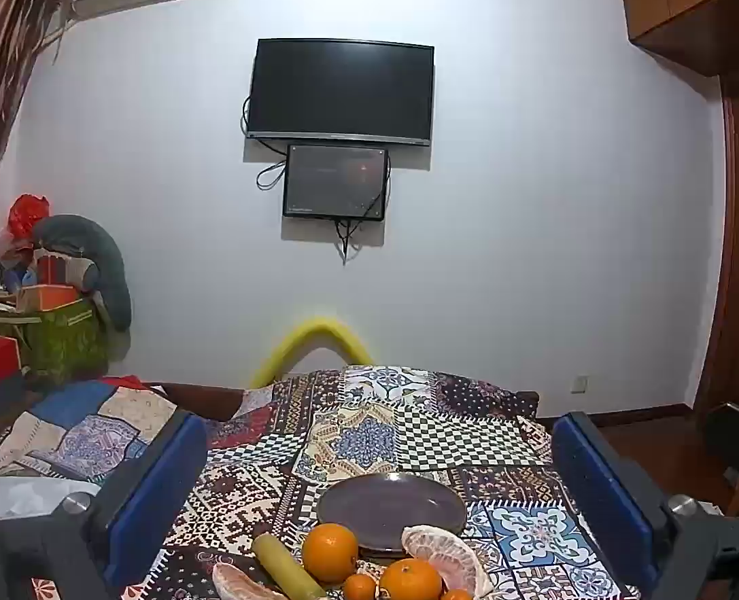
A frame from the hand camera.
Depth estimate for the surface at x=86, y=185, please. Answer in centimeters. The surface at x=86, y=185 sits about 154 cm away.
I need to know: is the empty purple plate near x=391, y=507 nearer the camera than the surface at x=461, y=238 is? Yes.
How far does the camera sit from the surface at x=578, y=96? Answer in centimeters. The camera is 158 cm from the surface at x=578, y=96.
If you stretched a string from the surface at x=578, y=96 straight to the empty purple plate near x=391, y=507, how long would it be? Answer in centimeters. I get 186 cm.
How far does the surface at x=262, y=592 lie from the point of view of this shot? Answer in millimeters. 328 mm.
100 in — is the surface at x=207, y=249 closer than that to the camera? Yes.
